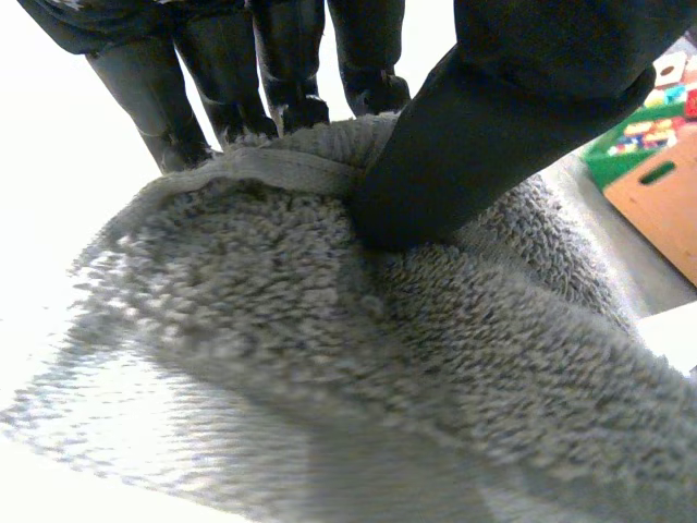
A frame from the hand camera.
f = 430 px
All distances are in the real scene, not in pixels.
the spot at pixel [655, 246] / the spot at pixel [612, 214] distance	14.6 centimeters.
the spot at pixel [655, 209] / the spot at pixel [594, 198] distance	16.2 centimeters.
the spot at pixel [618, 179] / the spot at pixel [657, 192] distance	10.8 centimeters.
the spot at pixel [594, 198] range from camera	122.0 centimeters.
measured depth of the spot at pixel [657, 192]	106.3 centimeters.
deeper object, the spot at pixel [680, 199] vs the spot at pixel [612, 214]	The spot at pixel [612, 214].
